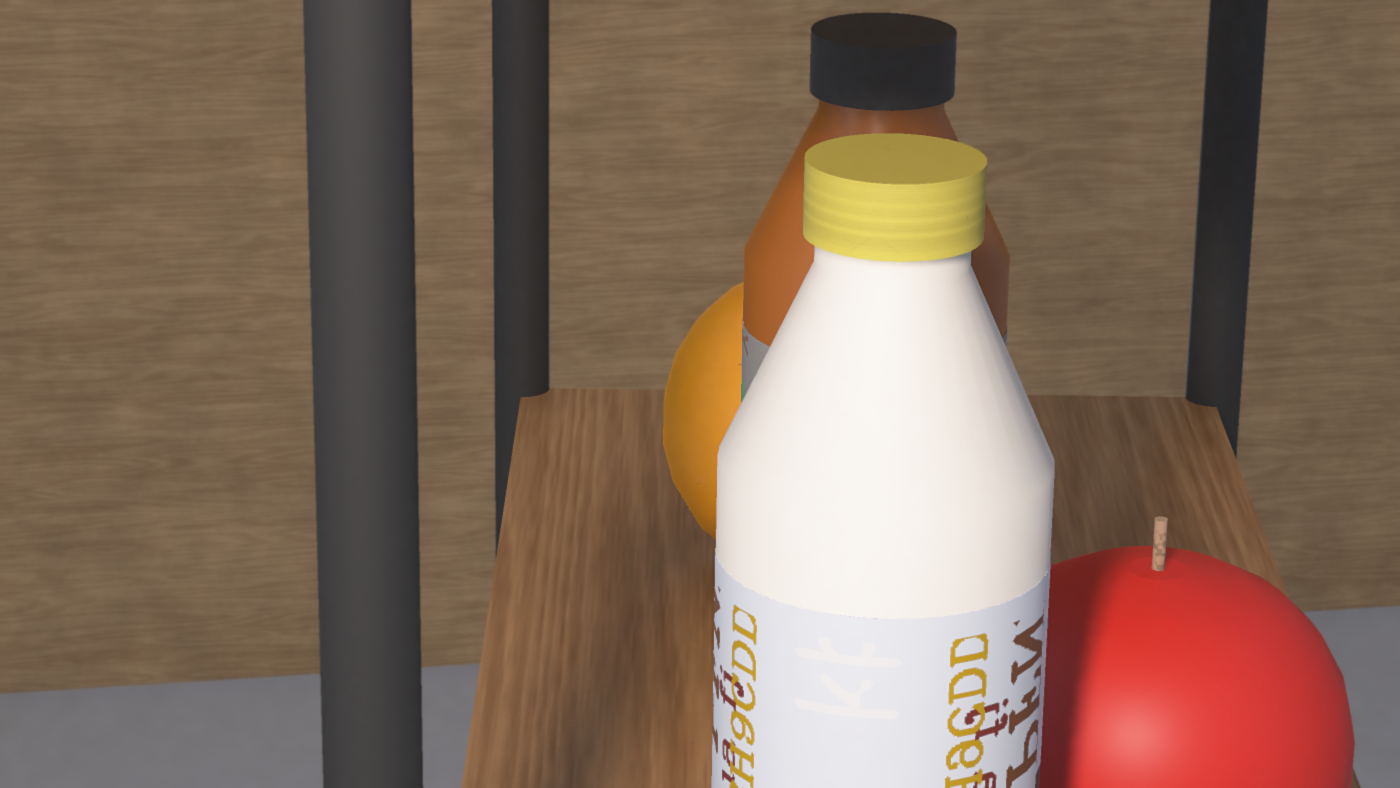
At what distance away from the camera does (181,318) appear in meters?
3.396

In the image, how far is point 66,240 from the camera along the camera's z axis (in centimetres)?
334.9

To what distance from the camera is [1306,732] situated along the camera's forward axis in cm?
66.3

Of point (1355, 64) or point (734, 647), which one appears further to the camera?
point (1355, 64)

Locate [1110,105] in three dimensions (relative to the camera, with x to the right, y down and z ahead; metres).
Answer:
(0.403, -0.283, 3.492)

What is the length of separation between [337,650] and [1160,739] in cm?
18.7

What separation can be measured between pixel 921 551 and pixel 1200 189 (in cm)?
40.6

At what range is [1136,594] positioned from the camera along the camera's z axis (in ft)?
2.202

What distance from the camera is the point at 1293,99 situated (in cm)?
352.5

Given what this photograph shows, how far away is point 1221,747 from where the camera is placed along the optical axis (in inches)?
25.76

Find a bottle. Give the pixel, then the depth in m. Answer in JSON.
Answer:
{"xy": [884, 503], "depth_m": 0.575}

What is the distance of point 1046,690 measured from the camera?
66.3 centimetres

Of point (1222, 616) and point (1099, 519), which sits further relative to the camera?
point (1099, 519)

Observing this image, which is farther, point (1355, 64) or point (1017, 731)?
point (1355, 64)

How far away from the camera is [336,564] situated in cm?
52.7

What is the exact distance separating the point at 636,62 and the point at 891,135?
2809 millimetres

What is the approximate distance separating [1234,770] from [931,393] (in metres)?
0.121

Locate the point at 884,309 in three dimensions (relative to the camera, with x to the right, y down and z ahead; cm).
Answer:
(3.0, -1.4, 57.7)
